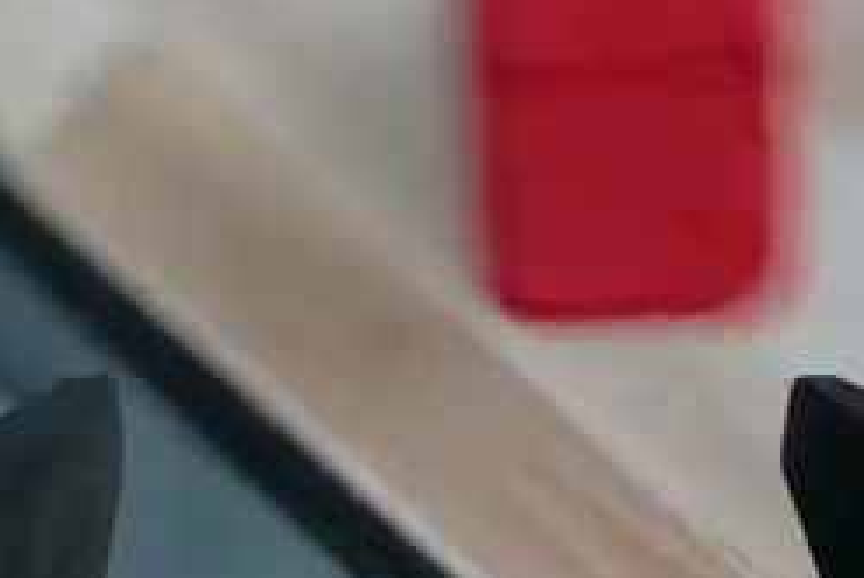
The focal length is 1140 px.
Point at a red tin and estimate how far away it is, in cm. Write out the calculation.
Pixel: (634, 103)
Endpoints: (470, 99), (788, 99)
Apparent size = 788 - 470 = 318 px
True size ~ 4.5 cm
Depth = focal length * true size / apparent size = 1140 * 4.5 / 318 = 16.1 cm
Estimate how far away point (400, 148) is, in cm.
26.1
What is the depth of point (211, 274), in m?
0.28
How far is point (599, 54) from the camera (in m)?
0.16
